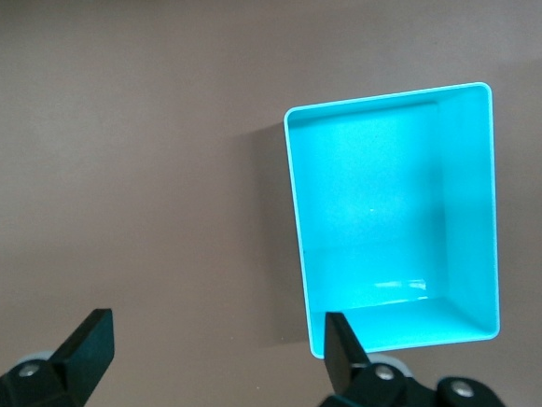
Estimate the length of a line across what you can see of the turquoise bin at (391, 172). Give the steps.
Actual span ≈ 25.2 cm
Opposite edges: (298, 231), (494, 209)
Span in pixels = √((494 − 298)² + (231 − 209)²) = 197 px
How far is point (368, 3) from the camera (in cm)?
50.2
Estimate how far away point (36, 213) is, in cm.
55.2
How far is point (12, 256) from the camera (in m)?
0.56
